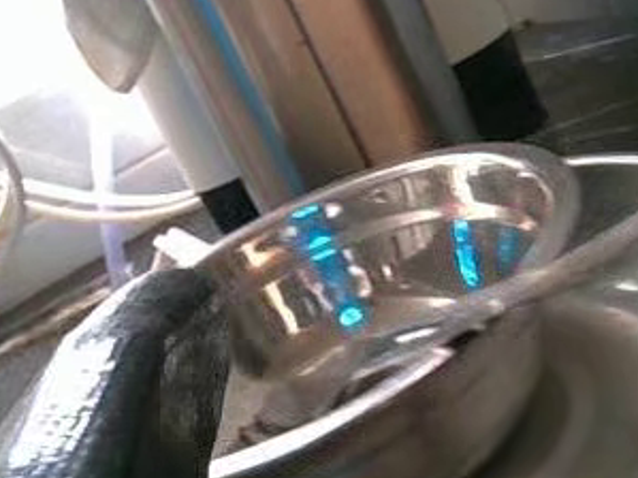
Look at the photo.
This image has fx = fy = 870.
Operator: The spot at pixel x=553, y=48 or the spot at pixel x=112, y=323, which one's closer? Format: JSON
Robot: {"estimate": "spot at pixel x=112, y=323"}
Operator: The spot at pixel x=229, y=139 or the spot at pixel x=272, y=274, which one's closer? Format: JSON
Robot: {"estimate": "spot at pixel x=272, y=274"}
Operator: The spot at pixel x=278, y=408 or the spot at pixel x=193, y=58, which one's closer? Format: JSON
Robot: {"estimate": "spot at pixel x=278, y=408"}
